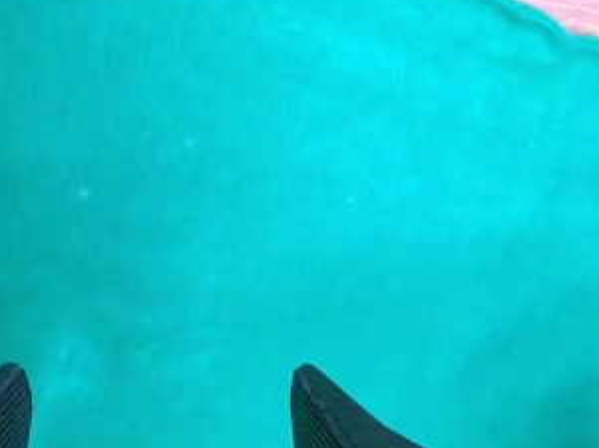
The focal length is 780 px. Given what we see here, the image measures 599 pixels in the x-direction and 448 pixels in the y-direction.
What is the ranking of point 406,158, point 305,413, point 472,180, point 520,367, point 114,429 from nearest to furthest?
point 305,413, point 114,429, point 406,158, point 472,180, point 520,367

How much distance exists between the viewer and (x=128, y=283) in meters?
0.22

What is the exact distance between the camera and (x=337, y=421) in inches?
4.41

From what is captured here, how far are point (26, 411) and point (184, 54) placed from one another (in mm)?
115

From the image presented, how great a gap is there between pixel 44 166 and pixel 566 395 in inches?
10.45

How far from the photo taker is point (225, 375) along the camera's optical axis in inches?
9.53

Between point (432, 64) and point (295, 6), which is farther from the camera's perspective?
point (432, 64)

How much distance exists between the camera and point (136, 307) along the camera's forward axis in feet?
0.72

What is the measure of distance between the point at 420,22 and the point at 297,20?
52 mm

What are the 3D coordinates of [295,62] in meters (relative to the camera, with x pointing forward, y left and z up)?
(0.243, 0.002, 0.049)

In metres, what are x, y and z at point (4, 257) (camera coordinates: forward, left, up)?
(0.192, 0.075, -0.008)

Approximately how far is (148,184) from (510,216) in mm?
160

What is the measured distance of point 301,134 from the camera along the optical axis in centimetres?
24.8

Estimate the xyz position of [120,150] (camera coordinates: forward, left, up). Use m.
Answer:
(0.209, 0.049, 0.020)

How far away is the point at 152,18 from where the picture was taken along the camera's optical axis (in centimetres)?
21.0

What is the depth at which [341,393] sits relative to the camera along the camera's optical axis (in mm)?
125

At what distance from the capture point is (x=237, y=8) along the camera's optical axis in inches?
8.91

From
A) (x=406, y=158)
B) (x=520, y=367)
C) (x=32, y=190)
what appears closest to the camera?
(x=32, y=190)

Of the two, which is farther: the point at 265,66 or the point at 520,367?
the point at 520,367

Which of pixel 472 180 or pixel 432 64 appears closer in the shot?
pixel 432 64

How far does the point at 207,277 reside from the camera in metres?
0.23

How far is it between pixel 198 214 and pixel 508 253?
146 millimetres

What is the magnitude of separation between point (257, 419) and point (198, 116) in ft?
0.33
